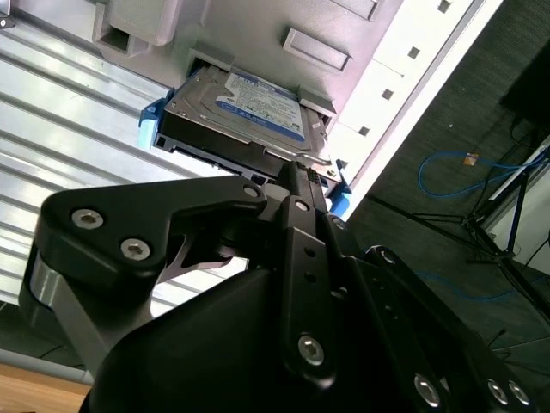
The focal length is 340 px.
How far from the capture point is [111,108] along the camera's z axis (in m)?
0.323

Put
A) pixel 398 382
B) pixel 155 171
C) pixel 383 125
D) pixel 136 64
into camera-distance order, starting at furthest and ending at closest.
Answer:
pixel 155 171 → pixel 383 125 → pixel 136 64 → pixel 398 382

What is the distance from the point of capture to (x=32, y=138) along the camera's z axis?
13.35 inches

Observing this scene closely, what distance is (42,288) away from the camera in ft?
0.251

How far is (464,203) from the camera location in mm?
1305

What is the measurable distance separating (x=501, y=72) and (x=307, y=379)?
130.6 cm

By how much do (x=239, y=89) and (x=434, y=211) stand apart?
1.275m

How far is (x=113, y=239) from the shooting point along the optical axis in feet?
0.237

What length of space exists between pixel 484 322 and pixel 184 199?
6.403ft

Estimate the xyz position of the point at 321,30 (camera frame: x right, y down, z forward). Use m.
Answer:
(0.039, -0.144, 0.279)

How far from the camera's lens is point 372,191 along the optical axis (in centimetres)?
129.6

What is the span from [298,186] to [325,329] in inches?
3.13

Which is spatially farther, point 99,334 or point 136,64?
point 136,64

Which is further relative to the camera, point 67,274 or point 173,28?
point 173,28

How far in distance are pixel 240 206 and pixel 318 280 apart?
3.5cm

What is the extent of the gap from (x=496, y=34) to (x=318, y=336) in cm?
126.4

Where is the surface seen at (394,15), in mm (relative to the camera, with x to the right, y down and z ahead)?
(98, -153, 272)

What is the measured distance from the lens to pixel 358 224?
138.2 cm

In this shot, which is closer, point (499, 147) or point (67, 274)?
point (67, 274)

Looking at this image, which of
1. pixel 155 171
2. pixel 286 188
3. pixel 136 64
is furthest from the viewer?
pixel 155 171

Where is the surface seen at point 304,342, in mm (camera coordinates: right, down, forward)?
(6, 27, 66)

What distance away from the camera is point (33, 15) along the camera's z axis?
281mm

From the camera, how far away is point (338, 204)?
0.184 m
